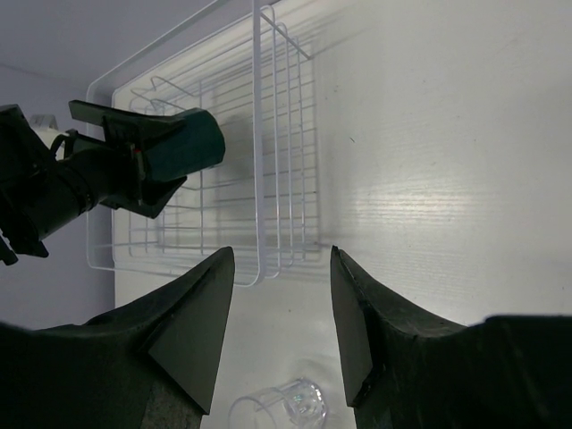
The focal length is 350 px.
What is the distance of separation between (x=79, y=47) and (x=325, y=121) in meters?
0.48

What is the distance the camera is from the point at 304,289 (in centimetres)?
44.3

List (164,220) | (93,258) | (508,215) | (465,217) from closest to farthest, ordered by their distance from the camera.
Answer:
1. (508,215)
2. (465,217)
3. (164,220)
4. (93,258)

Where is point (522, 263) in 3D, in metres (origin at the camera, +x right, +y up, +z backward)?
(0.196, -0.043, -0.298)

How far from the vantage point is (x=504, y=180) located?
307mm

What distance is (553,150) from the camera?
286 millimetres

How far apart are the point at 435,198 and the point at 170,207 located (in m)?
0.46

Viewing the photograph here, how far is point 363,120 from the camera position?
39.5cm

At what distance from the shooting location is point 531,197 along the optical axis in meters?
0.29

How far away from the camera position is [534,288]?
292 mm

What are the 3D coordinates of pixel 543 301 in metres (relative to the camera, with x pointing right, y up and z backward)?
(0.208, -0.074, -0.288)

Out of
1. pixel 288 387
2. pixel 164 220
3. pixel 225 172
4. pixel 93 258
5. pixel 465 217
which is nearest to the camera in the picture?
pixel 465 217

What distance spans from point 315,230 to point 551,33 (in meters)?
0.29

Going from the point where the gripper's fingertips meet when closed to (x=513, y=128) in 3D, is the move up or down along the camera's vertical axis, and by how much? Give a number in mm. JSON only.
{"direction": "up", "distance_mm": 92}

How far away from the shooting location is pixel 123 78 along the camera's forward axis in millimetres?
719

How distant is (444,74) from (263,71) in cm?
25.2

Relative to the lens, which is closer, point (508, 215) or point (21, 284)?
point (508, 215)

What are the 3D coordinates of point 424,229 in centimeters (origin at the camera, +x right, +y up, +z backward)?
(13.1, -1.7, -35.1)

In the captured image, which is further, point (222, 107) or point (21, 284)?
point (21, 284)

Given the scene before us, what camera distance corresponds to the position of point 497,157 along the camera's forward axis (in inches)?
12.26

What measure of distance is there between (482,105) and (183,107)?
18.67 inches

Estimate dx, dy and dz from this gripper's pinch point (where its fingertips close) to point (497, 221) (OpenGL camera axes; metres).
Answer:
(0.187, 0.011, -0.161)

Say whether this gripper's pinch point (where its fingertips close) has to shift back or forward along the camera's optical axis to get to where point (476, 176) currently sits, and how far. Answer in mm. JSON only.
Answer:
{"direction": "forward", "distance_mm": 172}

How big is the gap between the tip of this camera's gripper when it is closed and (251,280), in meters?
0.36

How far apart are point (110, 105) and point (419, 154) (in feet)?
2.42

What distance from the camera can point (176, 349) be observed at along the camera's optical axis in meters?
0.08
